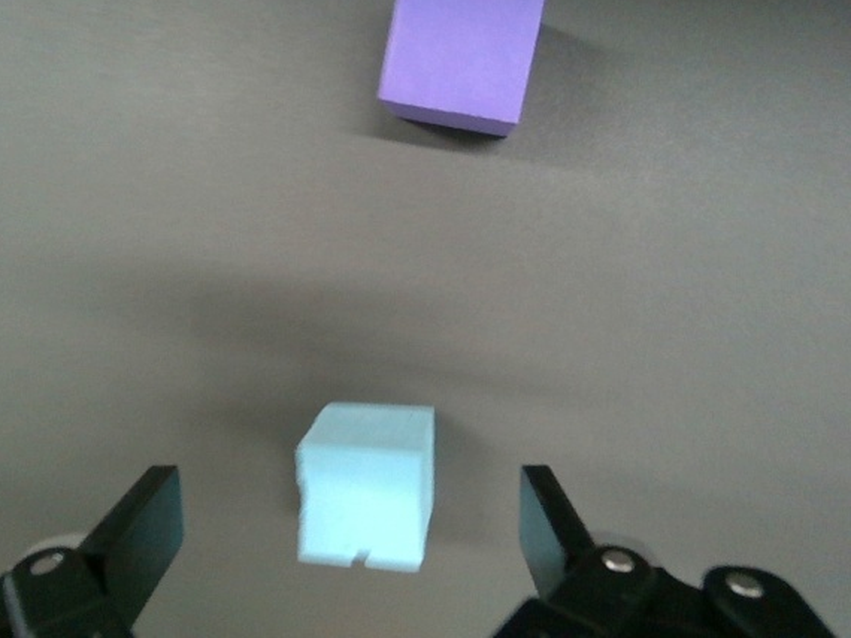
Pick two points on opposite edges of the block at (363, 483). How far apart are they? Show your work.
Physical size ≈ 8.2 cm
Endpoints: (360, 558), (368, 403)
Size in the image = √((368 − 360)² + (558 − 403)²) = 155 px
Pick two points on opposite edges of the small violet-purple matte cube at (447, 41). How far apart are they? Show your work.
Physical size ≈ 6.1 cm
Endpoints: (390, 31), (531, 57)
Size in the image = √((531 − 390)² + (57 − 31)²) = 143 px
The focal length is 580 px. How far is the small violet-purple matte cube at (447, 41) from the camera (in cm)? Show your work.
Distance = focal length × physical size / size in the image = 580 × 6.1 / 143 = 24.7 cm
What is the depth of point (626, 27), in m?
0.29
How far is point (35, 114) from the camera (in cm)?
33.8
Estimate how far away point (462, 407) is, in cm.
32.5
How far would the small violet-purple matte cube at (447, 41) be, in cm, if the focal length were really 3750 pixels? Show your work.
Distance = focal length × physical size / size in the image = 3750 × 6.1 / 143 = 160.0 cm
